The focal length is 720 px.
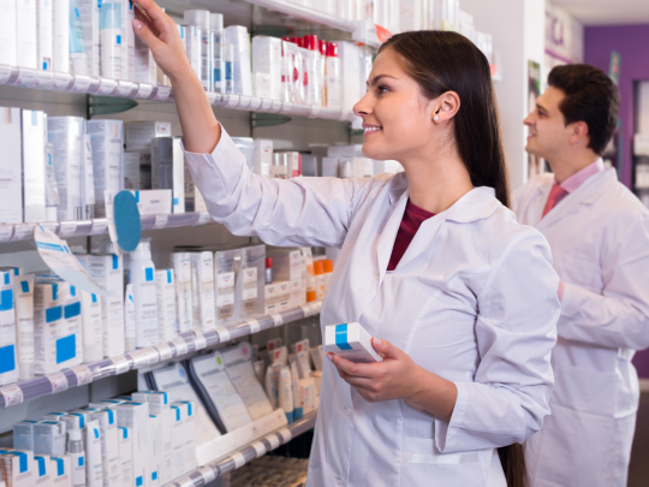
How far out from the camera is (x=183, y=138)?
1773 mm

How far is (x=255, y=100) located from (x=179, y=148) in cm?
37

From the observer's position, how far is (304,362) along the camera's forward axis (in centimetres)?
324

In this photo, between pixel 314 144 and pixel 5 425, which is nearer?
pixel 5 425

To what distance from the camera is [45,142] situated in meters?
1.96

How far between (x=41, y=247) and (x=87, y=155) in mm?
428

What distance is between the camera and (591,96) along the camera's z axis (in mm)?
2974

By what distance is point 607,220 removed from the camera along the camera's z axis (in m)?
2.77

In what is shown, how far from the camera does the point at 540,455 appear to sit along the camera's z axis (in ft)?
9.40

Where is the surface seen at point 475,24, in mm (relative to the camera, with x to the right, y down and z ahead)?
(1017, -1475, 4863)

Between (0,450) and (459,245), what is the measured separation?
1.39m

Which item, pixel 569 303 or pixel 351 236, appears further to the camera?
pixel 569 303

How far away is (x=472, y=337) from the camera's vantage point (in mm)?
1631

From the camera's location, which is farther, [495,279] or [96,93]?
[96,93]

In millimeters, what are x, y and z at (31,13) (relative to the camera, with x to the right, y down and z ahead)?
(-748, -587, 1858)

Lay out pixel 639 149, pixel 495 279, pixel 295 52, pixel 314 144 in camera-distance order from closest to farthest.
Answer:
pixel 495 279
pixel 295 52
pixel 314 144
pixel 639 149

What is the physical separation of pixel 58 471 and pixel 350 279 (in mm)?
1007

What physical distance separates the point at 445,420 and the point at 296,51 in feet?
5.84

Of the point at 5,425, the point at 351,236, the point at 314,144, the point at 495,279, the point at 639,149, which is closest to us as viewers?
the point at 495,279

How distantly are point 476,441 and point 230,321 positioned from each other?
1.28 meters

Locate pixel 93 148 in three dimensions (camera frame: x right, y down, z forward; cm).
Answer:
(-69, -28, 215)

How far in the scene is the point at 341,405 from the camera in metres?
1.73

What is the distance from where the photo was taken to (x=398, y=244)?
70.6 inches
